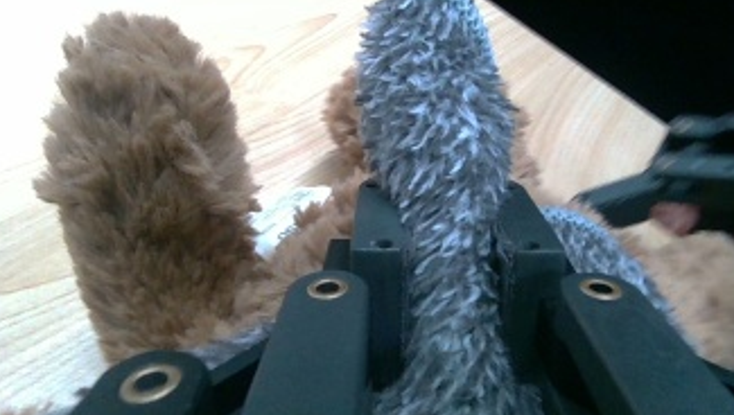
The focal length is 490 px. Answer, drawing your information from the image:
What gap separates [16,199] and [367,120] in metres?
0.17

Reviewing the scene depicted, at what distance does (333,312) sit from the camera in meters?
0.07

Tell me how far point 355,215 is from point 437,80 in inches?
1.30

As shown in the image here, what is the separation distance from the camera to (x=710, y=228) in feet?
0.65

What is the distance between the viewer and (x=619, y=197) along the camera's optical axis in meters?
0.20

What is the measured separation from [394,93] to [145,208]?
0.194ft

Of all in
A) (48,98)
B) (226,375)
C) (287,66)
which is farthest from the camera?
(287,66)

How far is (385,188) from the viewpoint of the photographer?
100 millimetres

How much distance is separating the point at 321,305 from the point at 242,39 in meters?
0.27

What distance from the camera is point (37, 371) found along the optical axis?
172mm

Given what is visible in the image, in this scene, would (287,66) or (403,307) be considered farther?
(287,66)

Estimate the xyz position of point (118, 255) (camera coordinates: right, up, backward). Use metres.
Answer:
(-0.056, -0.011, -0.115)

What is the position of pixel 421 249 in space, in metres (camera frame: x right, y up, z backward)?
(0.010, -0.008, -0.090)

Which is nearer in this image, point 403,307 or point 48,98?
point 403,307

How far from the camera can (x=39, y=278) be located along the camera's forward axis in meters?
0.19

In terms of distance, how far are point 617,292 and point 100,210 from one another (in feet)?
0.34

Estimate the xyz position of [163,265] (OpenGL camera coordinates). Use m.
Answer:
(-0.049, -0.014, -0.122)

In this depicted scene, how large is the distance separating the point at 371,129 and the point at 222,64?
0.700ft

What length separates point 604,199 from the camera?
0.20 meters

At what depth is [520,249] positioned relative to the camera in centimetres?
8.0

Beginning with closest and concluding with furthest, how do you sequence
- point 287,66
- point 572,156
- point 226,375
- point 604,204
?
point 226,375 → point 604,204 → point 287,66 → point 572,156

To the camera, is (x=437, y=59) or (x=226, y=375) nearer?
(x=226, y=375)

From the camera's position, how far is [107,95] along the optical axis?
0.338ft
